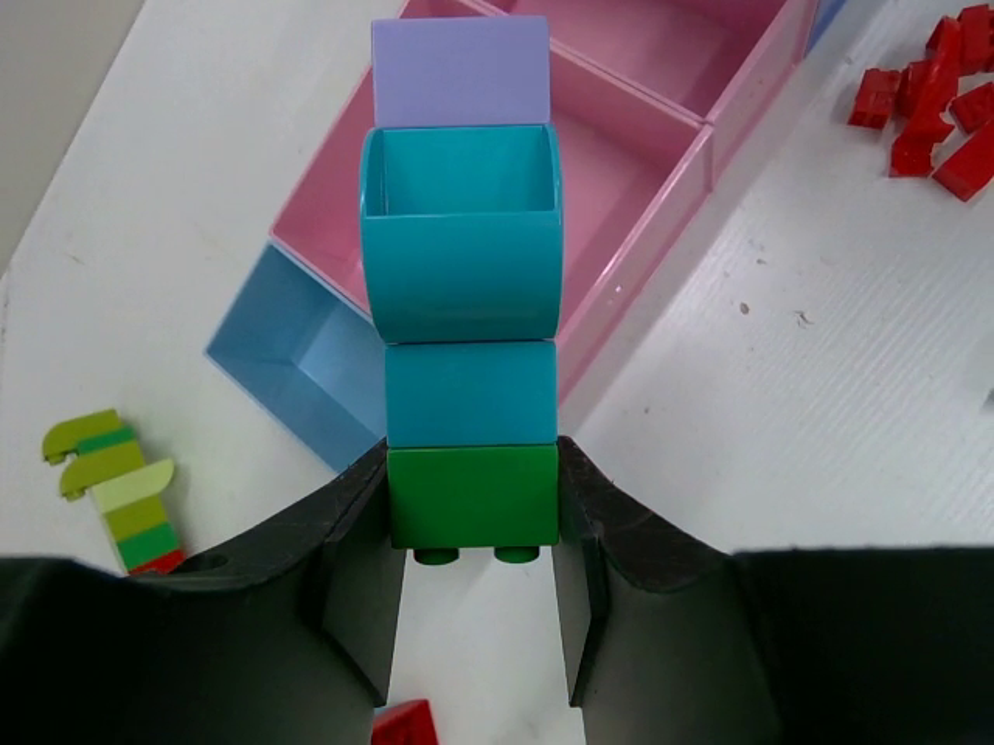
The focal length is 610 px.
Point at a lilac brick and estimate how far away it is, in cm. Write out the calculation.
Pixel: (443, 70)
Opposite edges: (373, 74), (548, 69)
Span in pixels = √((548 − 373)² + (74 − 69)²) = 175 px
Actual span ≈ 3.1 cm
Depth = focal length × actual span / span in pixels = 610 × 3.1 / 175 = 10.8 cm
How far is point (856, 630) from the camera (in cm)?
3.0
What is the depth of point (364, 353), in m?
0.372
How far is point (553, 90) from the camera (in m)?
0.314
